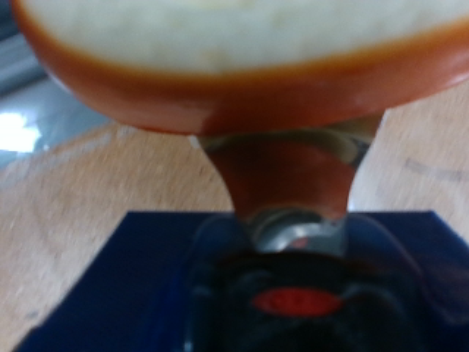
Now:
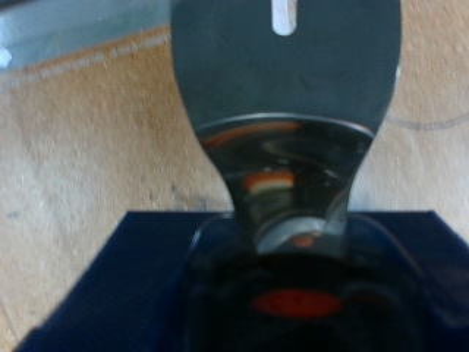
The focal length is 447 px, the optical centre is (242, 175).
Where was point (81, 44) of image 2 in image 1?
[87, 132]
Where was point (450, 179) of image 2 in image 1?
out of view
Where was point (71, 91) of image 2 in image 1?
[87, 177]
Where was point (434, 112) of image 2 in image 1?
out of view
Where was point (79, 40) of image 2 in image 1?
[85, 128]
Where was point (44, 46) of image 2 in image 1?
[49, 138]
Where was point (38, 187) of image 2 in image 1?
[58, 279]
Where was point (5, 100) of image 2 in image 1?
[21, 193]
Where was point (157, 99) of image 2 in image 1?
[175, 175]
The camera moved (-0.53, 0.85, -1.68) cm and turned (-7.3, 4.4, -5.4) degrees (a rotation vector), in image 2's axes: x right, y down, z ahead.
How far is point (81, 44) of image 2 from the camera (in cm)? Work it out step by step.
Match in image 1: (87, 132)
Lens distortion: small
With the camera's turn undone = (87, 132) rotated by (7.3, -4.4, 5.4) degrees = (51, 54)
Disparity in x = 51 - 81 = -30 px
Pixels from centre = 51 - 242 = -191 px
Depth = (focal length · move right - pixels from centre · move ahead) / disparity = (447 · (-0.53) - (-191) · (-1.68)) / (-30) = (-236.91 - 320.88) / (-30) = -557.79 / (-30) = 18.6 cm
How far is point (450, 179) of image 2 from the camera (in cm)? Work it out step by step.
Match in image 1: out of view, so can't triangulate
Depth by eye ≈ 28.1 cm
